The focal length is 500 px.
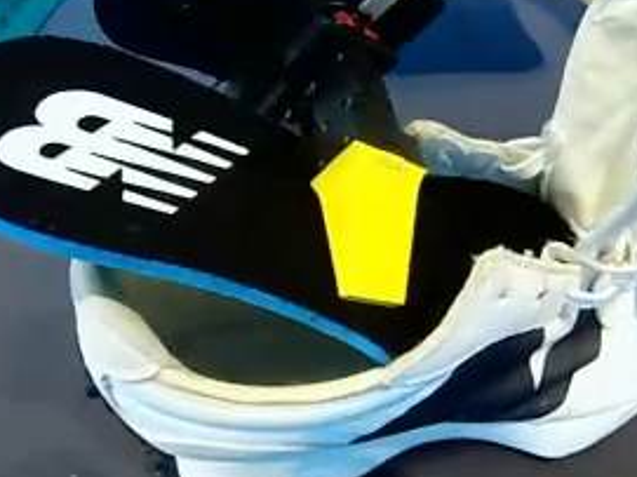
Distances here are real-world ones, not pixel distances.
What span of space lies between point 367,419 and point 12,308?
0.760ft

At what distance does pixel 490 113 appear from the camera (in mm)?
334

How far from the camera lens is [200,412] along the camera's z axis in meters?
0.125

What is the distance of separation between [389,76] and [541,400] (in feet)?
0.911

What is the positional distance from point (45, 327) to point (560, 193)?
257 mm

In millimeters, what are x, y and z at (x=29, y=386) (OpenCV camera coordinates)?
(-155, 67, 222)

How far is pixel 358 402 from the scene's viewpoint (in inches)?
4.90

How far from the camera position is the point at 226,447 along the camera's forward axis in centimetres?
13.9

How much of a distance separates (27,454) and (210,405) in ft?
0.493

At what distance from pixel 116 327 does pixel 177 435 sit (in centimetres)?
4.1

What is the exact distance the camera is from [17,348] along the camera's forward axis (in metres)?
0.237

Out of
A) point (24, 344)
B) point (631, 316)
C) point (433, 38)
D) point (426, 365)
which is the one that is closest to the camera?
point (426, 365)

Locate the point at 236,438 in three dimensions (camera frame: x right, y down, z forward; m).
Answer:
(-0.025, 0.057, 0.136)

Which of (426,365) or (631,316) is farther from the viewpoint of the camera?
(631,316)

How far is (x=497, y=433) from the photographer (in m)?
0.179

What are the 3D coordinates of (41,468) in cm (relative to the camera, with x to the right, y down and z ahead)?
(-13.9, 10.0, 19.5)

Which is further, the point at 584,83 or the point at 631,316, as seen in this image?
the point at 631,316

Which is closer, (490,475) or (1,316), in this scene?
(490,475)

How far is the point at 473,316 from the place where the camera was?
116 millimetres

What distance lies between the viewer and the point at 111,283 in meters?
0.124

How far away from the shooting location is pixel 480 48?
396 millimetres

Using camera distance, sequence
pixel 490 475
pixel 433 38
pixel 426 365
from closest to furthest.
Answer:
pixel 426 365
pixel 490 475
pixel 433 38

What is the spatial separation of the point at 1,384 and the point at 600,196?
0.293 meters
